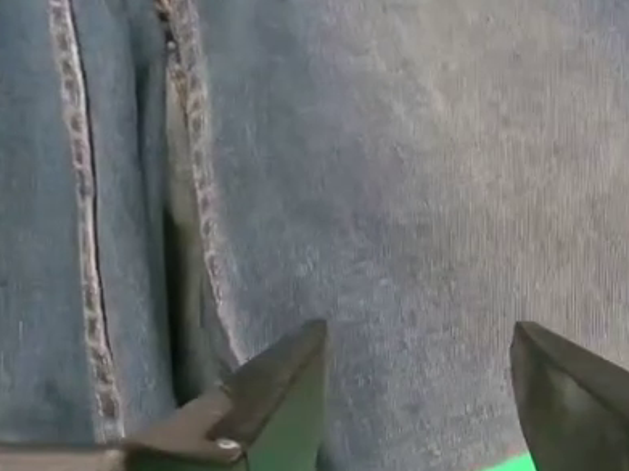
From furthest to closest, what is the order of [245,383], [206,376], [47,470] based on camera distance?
[206,376]
[245,383]
[47,470]

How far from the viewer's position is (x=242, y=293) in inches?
5.83

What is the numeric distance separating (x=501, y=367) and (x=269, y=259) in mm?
71

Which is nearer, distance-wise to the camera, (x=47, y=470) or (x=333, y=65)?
(x=47, y=470)

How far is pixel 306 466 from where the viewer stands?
8.8 centimetres

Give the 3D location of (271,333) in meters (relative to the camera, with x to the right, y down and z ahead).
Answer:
(-0.012, 0.027, 0.145)

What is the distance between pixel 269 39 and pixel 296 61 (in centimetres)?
1.2

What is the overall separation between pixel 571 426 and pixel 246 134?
12.2 centimetres

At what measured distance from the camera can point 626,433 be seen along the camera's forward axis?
0.194ft

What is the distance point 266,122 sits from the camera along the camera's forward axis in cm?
16.3

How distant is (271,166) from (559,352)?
10.1 centimetres

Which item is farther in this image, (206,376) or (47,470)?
(206,376)

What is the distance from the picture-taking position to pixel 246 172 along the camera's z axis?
0.158m

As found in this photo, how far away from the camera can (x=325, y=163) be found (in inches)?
6.23

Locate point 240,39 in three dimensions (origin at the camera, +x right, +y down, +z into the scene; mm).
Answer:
(-23, -63, 171)

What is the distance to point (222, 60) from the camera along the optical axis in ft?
0.554

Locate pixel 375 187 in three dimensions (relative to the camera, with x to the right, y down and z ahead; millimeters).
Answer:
(18, -14, 155)

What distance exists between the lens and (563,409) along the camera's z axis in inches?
2.93

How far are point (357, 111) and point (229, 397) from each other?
11.2 cm

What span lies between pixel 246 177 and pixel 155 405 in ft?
0.230

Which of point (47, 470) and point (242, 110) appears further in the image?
point (242, 110)

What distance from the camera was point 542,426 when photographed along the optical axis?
8.2cm

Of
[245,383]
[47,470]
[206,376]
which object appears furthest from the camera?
[206,376]
